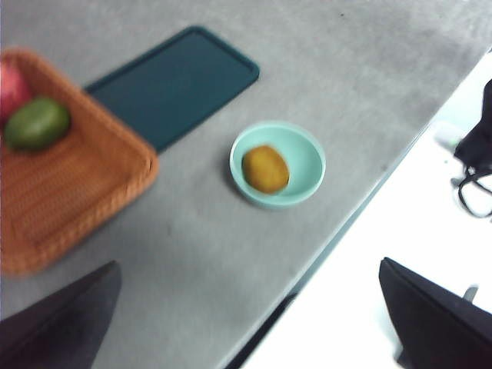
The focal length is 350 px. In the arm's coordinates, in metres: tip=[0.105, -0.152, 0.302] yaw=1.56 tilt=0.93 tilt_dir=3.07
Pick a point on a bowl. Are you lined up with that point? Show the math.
Bowl: pixel (303, 154)
Spot straight below the gripper: (231, 362)
Error right in the picture ≈ 0.088 m
Error up in the picture ≈ 0.247 m
Picture right, in the arm's axes = (cos(yaw), sin(yaw)) = (cos(1.56), sin(1.56)) = (0.011, 1.000)
Picture up, in the arm's axes = (-sin(yaw), cos(yaw)) = (-1.000, 0.011)
Move = error right × picture right + error up × picture up = 0.088 × (0.011, 1.000) + 0.247 × (-1.000, 0.011) = (-0.246, 0.091) m
New position = tip + move = (0.105, -0.152) + (-0.246, 0.091) = (-0.141, -0.061) m
Distance to move = √((-0.246)² + 0.091²) = 0.262 m
Lined up (within 0.02 m)? 0.262 ≥ 0.02, so no
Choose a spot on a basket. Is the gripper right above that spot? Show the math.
Basket: pixel (62, 190)
Spot straight below the gripper: (231, 362)
Error right in the picture ≈ -0.214 m
Error up in the picture ≈ 0.187 m
Picture right, in the arm's axes = (cos(yaw), sin(yaw)) = (cos(1.56), sin(1.56)) = (0.011, 1.000)
Picture up, in the arm's axes = (-sin(yaw), cos(yaw)) = (-1.000, 0.011)
Move = error right × picture right + error up × picture up = -0.214 × (0.011, 1.000) + 0.187 × (-1.000, 0.011) = (-0.189, -0.212) m
New position = tip + move = (0.105, -0.152) + (-0.189, -0.212) = (-0.084, -0.364) m
Distance to move = √((-0.189)² + (-0.212)²) = 0.284 m
Lined up (within 0.02 m)? 0.284 ≥ 0.02, so no
